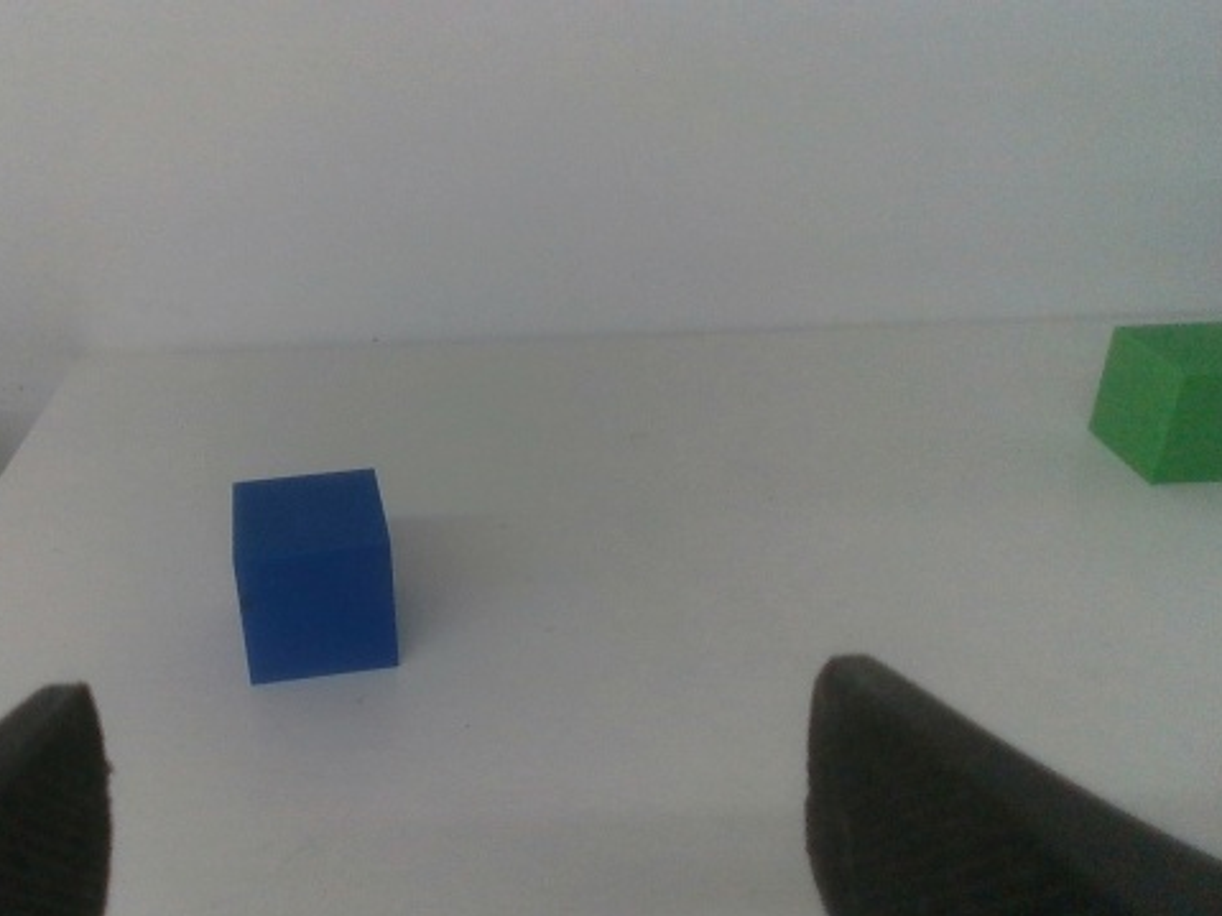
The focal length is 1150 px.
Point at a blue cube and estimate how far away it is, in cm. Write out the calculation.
Position in the image: (315, 575)
Edge pixels: (302, 476), (327, 674)
Apparent span = sqrt((327 - 302)^2 + (674 - 476)^2) = 200 px
Real span: about 6.7 cm
Distance from the camera = focal length * real span / apparent span = 1150 * 6.7 / 200 = 38.5 cm
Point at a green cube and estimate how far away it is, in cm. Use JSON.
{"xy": [1174, 404], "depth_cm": 45.5}
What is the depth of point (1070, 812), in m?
0.083
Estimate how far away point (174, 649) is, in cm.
40.5
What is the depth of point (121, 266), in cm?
62.5
